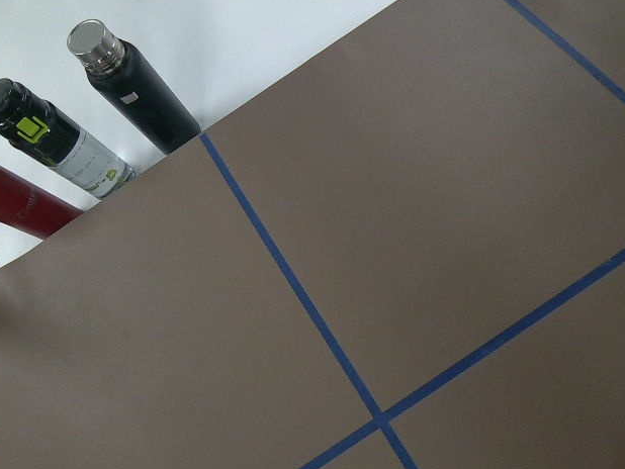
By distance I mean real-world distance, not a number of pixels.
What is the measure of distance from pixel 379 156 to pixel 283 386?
10.92 inches

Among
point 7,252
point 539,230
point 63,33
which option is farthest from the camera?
point 63,33

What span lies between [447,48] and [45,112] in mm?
487

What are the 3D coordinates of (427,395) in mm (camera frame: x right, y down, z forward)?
(111, 157, 454)

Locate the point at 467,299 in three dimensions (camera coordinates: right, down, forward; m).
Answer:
(0.157, 0.066, 0.474)

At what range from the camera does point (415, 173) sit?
20.81 inches

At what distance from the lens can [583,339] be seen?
44.1 centimetres

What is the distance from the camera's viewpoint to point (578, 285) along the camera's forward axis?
1.499 ft

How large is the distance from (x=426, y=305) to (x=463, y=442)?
0.430ft

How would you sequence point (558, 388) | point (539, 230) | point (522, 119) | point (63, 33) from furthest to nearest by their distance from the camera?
point (63, 33), point (522, 119), point (539, 230), point (558, 388)

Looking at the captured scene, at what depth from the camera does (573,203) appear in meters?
0.482

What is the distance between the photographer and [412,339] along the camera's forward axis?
47.4cm

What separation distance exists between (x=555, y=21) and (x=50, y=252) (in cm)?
67.9

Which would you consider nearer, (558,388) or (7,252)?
(558,388)

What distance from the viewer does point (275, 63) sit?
0.721 metres

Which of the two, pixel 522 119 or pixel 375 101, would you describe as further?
pixel 375 101

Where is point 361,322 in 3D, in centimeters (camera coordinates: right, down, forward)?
(5.1, 9.2, 48.9)

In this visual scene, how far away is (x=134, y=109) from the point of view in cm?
59.9

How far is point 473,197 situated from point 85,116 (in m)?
0.624

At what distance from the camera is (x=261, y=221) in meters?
0.550

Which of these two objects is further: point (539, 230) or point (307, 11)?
point (307, 11)

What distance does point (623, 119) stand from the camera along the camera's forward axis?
49.8cm

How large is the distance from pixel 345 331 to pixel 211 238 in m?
0.194
